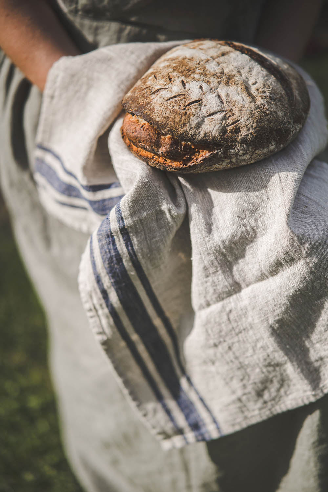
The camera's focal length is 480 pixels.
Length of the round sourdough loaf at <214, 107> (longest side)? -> ~210 millimetres
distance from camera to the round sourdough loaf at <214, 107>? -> ~531 millimetres
